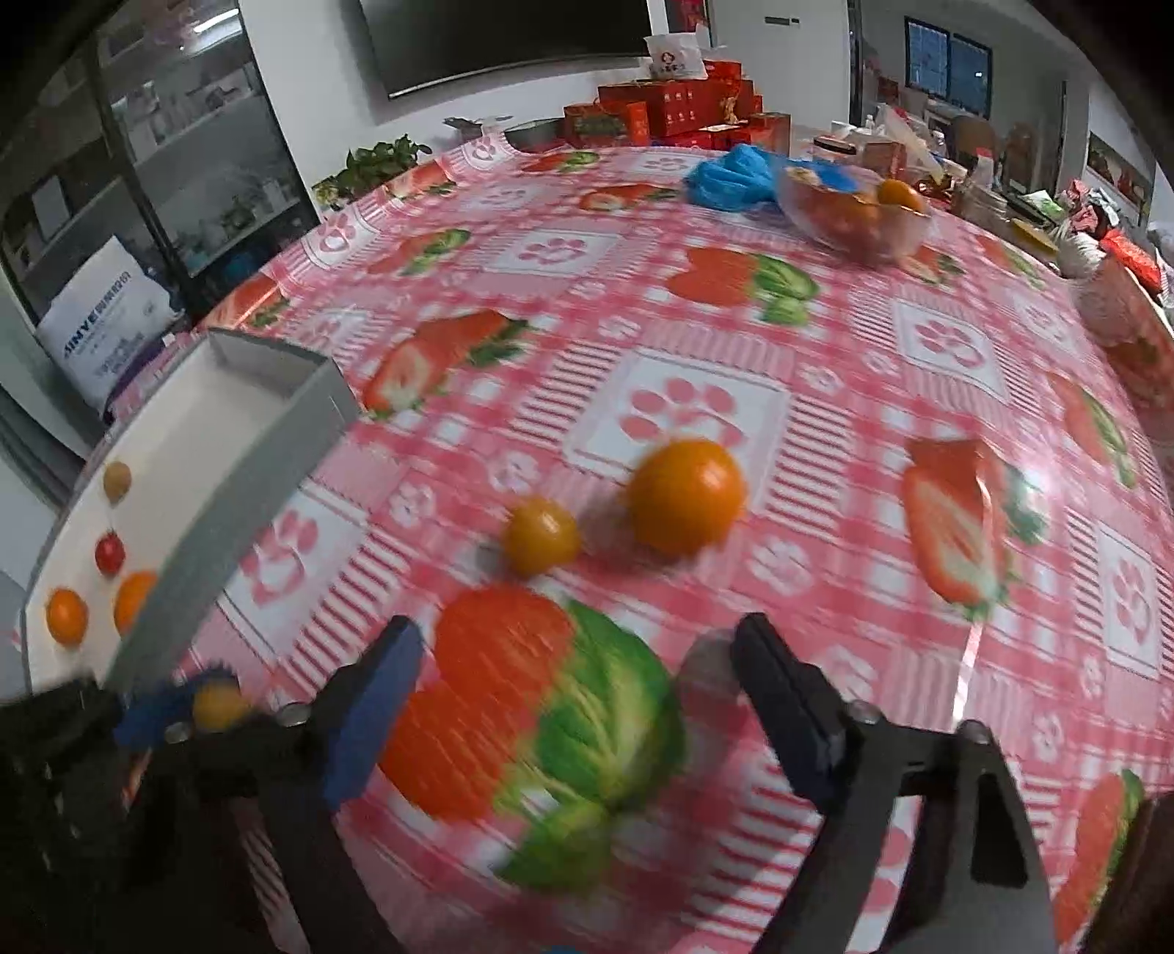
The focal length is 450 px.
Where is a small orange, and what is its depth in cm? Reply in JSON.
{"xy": [687, 494], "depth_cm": 11.7}
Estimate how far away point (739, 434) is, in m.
0.160
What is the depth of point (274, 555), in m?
0.161
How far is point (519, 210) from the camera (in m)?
0.336
